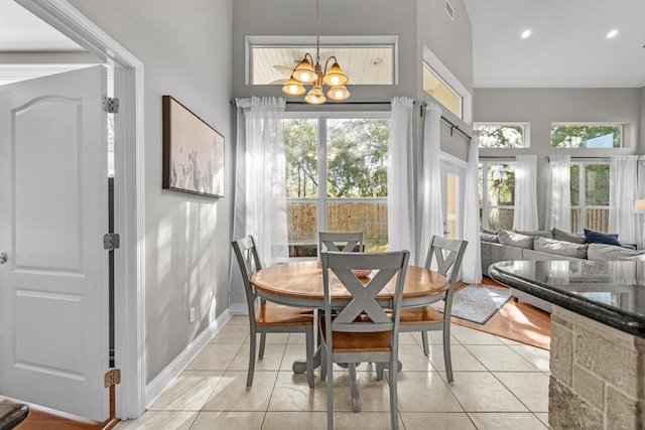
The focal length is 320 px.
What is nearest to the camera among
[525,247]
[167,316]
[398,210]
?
[167,316]

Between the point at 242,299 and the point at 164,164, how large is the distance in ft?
6.34

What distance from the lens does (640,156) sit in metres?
6.66

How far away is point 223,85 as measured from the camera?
137 inches

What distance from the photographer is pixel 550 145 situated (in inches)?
269

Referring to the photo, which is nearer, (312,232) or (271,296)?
(271,296)

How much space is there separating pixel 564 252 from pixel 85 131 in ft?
15.8

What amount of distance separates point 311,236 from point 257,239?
644 mm

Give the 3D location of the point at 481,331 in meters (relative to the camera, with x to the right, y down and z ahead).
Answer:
(1.55, 1.15, 3.18)

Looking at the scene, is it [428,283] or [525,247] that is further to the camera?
[525,247]

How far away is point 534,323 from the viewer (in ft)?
11.2

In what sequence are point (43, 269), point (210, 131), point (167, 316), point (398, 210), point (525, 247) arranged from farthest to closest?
point (525, 247) → point (398, 210) → point (210, 131) → point (167, 316) → point (43, 269)

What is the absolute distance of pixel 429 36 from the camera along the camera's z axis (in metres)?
4.04

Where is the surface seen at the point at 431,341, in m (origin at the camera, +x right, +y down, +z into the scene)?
(0.99, 1.15, 2.95)

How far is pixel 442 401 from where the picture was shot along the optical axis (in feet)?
6.72

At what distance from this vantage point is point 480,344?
2.89 meters

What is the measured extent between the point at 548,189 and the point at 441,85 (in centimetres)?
392

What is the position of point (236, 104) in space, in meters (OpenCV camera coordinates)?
(-0.98, -1.27, 3.71)

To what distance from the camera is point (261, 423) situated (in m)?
1.84

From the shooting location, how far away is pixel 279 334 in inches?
123

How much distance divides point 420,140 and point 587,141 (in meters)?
5.53

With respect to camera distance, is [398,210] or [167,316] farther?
[398,210]

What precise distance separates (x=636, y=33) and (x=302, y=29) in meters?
5.83
